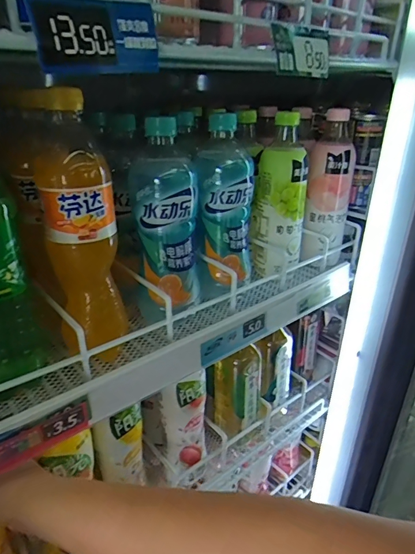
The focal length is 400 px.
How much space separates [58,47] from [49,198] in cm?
12.2

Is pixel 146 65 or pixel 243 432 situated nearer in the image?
pixel 146 65

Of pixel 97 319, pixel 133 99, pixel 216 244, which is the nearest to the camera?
pixel 97 319

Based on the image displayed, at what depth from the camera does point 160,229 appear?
15.78 inches

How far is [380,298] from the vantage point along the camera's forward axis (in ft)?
1.89

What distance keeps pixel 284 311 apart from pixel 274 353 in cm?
12.9

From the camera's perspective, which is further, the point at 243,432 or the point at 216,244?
the point at 243,432

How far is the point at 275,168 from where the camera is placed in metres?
0.48

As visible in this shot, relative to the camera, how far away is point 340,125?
538mm

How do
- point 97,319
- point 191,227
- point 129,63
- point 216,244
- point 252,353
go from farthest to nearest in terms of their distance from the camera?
1. point 252,353
2. point 216,244
3. point 191,227
4. point 97,319
5. point 129,63

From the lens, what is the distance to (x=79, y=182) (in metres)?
0.33

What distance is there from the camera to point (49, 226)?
32.7cm

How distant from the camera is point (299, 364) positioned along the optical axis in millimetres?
712

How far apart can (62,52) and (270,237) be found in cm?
35.6

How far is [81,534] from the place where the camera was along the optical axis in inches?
12.14

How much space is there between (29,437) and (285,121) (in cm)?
42.7

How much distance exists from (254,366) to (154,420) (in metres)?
0.17

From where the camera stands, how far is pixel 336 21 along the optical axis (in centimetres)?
43.2

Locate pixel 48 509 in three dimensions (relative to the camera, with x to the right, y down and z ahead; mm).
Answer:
(-124, 181, 309)

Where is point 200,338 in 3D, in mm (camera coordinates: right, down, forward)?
(-7, 63, 403)

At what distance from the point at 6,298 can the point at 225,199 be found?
24.1 centimetres

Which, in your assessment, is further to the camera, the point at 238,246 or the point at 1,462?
the point at 238,246

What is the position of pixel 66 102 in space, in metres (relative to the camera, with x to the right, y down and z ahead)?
(-0.110, -0.135, 0.306)
